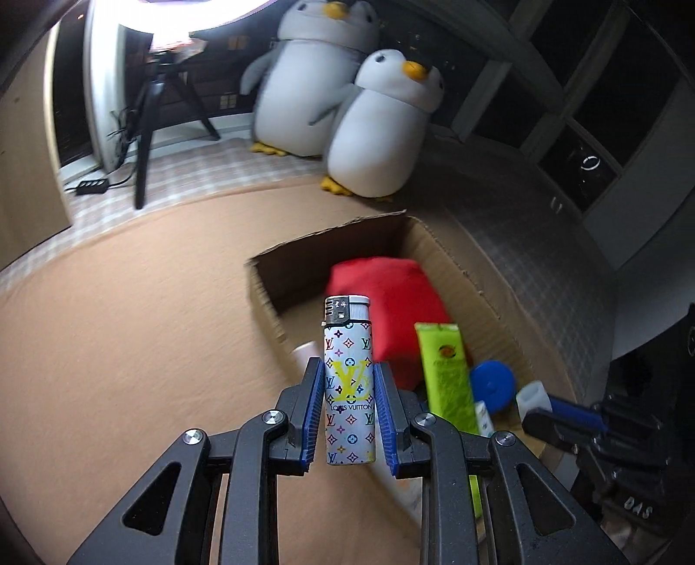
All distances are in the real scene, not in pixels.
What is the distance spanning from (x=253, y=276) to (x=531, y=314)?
15.81 inches

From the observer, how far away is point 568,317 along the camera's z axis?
400mm

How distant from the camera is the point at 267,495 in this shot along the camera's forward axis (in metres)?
0.051

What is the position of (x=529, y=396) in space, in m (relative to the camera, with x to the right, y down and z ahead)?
(0.113, 0.063, 0.132)

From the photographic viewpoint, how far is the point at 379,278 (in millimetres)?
217

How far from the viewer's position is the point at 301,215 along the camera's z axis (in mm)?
306

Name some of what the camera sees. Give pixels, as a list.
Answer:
- cardboard box (261,283)

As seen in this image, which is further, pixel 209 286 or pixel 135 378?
pixel 209 286

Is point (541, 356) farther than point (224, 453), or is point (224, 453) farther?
point (541, 356)

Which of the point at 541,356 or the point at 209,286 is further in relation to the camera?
the point at 541,356

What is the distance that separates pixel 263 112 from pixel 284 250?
0.275 meters

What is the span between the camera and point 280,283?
21.9 centimetres

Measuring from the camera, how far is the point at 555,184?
3.285ft

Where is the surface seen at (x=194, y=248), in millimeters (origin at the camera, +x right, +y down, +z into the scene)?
(-159, -49, 240)

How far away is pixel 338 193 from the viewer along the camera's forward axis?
0.345 m

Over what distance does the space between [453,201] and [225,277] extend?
40.7 centimetres

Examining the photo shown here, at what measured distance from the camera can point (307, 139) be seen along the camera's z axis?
0.341m

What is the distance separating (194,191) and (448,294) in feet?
1.073
